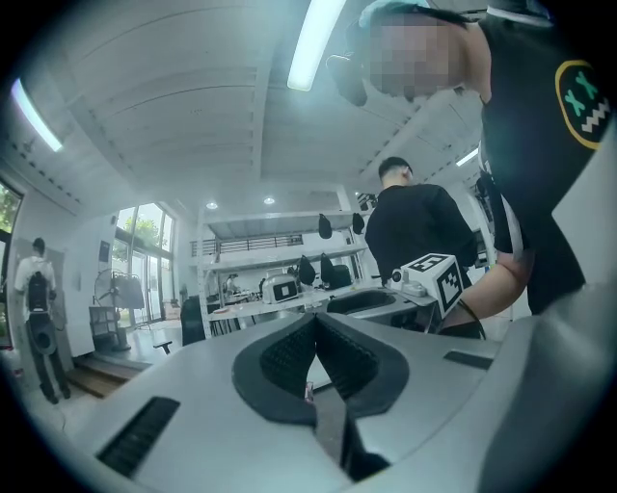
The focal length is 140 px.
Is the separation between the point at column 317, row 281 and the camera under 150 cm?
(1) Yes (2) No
(2) No
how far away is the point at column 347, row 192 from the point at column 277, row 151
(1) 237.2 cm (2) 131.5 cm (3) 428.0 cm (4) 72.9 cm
(2) 131.5 cm
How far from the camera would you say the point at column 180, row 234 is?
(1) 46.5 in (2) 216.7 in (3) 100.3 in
(2) 216.7 in
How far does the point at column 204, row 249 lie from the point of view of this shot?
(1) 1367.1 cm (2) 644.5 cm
(2) 644.5 cm
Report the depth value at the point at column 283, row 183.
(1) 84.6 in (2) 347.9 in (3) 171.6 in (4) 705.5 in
(1) 84.6 in
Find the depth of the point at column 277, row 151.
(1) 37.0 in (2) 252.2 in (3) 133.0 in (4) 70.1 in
(4) 70.1 in
